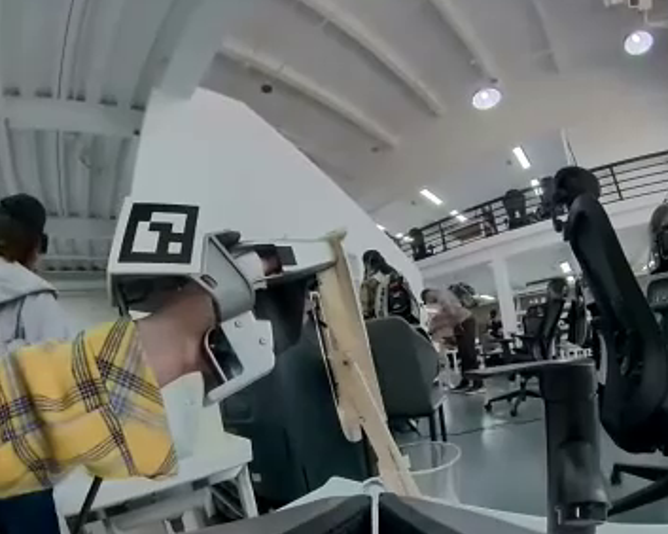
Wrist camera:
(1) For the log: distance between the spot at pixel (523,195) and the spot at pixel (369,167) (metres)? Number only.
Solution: 3.71
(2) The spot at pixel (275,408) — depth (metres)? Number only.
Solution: 1.00
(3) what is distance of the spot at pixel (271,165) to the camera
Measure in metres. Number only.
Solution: 3.09
